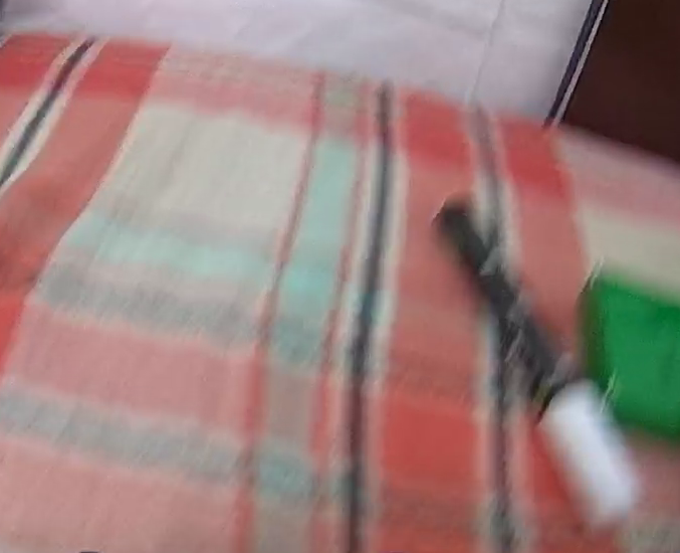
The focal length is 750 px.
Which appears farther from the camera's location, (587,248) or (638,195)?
(638,195)

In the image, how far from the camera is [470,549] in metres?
0.200

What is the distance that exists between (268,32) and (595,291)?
0.701ft

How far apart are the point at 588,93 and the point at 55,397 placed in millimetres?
305

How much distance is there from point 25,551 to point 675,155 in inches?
14.76

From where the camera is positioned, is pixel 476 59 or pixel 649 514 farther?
pixel 476 59

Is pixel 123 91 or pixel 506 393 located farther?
pixel 123 91

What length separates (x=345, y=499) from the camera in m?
0.201

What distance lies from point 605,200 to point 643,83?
7.8cm

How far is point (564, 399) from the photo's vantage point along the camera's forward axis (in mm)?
228

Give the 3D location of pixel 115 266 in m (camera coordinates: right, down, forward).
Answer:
(-0.073, -0.004, 0.239)

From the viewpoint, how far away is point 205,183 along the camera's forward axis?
28.0cm

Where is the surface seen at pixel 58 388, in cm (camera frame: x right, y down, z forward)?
(-8.0, 3.1, 20.1)

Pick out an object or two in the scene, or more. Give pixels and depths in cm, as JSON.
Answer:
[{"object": "flat green box", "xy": [661, 361], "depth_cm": 24.3}, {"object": "white cap", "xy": [592, 454], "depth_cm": 21.6}]

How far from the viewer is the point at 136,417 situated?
202 millimetres

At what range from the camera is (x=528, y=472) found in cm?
22.3

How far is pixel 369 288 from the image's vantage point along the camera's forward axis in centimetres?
26.2

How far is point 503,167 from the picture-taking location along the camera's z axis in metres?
0.339
